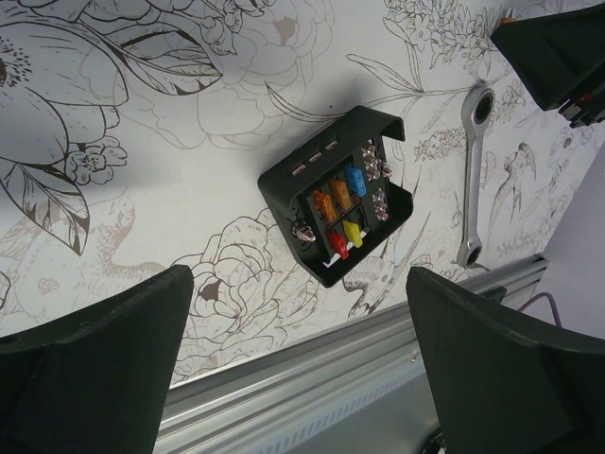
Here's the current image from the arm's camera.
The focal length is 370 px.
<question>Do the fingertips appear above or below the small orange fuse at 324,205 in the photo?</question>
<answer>below</answer>
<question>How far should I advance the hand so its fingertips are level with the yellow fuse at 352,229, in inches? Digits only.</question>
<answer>2.7</answer>
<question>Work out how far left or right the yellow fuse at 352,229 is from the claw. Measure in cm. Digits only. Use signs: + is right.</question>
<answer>+3.8</answer>
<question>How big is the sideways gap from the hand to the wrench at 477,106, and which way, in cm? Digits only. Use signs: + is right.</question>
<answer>+15.3</answer>
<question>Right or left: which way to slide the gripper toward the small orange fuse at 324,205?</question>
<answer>right</answer>
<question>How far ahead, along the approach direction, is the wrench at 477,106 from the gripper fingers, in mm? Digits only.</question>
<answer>193</answer>
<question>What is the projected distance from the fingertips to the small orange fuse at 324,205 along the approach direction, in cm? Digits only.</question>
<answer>6.3</answer>
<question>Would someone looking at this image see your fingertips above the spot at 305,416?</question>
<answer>yes</answer>
